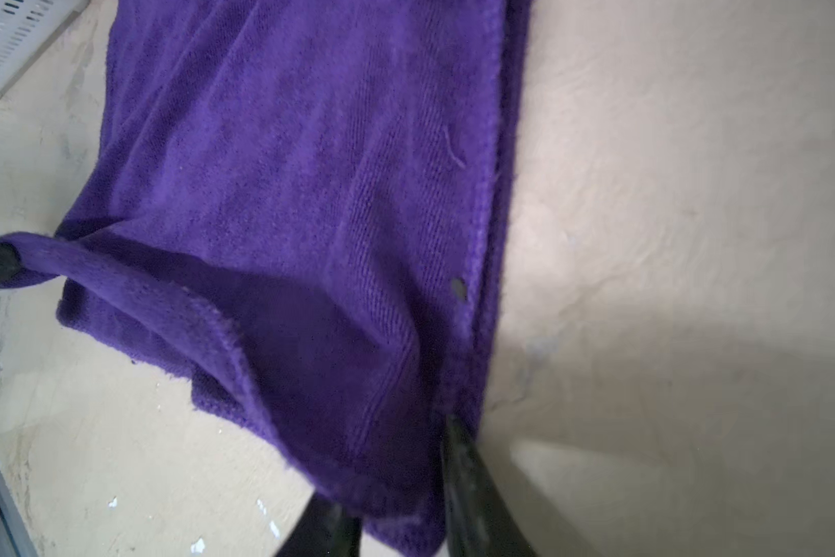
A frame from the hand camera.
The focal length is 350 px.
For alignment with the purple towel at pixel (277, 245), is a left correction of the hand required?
yes
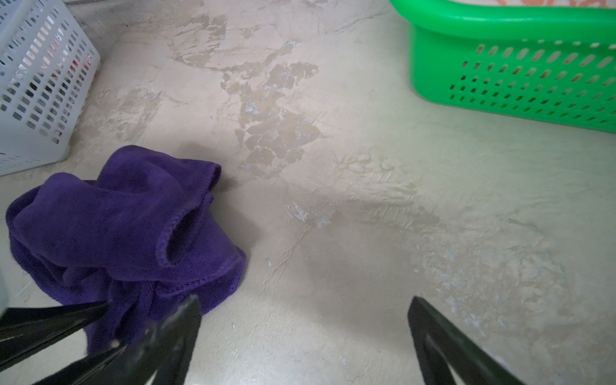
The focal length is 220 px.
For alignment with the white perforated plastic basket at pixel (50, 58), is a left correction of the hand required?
yes
